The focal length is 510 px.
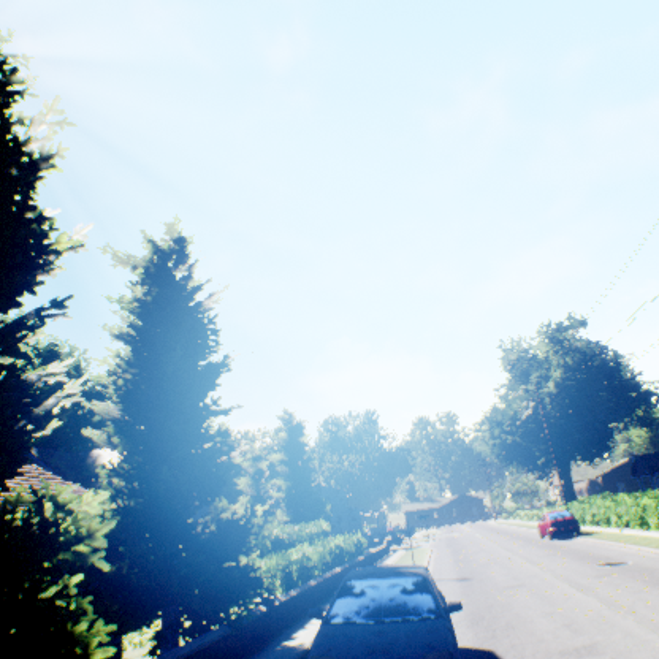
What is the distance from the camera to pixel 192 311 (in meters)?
12.9

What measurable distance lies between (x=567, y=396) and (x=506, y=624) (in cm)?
5013

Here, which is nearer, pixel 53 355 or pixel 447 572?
pixel 447 572

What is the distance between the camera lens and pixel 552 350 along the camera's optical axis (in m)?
58.5

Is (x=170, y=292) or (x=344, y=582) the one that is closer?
(x=344, y=582)

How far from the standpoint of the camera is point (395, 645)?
5965 mm

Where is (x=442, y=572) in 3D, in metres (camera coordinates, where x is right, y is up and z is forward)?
(4.99, -10.72, 21.70)

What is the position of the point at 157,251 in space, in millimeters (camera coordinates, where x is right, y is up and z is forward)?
(-4418, 1994, 13488)

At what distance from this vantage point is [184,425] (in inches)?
495

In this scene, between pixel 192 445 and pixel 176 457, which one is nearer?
pixel 176 457

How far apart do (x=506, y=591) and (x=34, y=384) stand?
13.8 metres

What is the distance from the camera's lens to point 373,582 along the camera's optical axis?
25.1 feet

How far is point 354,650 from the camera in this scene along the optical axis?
5.98m

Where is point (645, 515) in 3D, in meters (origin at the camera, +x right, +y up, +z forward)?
(16.88, -9.99, 25.81)

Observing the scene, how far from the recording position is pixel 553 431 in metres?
56.5

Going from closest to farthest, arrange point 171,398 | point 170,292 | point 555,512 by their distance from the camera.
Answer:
1. point 171,398
2. point 170,292
3. point 555,512

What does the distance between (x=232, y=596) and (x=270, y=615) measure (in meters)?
1.58

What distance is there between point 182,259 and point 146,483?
6.08 m

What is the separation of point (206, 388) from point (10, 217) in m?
6.94

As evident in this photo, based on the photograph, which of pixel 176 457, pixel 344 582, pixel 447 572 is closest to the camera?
pixel 344 582

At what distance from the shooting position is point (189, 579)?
38.4 feet

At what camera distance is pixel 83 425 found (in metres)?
52.8

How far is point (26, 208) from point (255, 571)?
877cm
